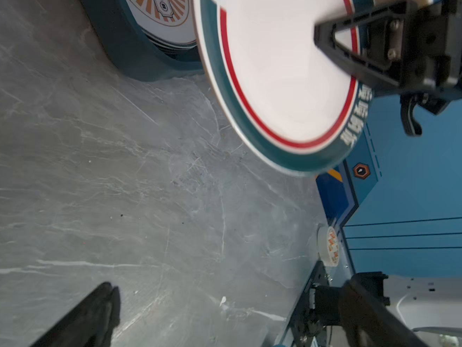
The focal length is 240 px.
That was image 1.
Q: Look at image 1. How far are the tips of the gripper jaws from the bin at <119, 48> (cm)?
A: about 22.8 centimeters
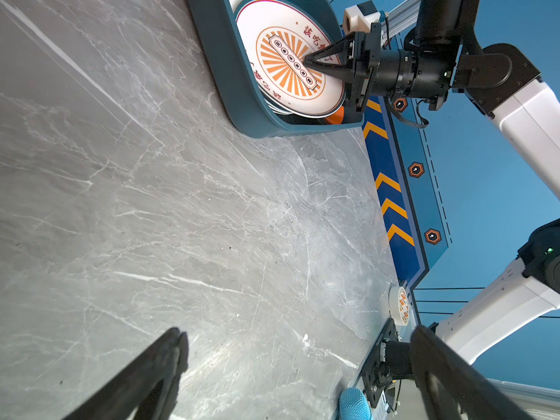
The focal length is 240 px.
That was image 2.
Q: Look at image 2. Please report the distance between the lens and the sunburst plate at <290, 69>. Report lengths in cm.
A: about 33.6 centimeters
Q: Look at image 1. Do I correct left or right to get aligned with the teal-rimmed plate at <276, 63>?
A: right
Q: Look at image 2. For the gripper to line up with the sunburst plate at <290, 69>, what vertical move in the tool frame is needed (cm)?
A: 10.0 centimeters up
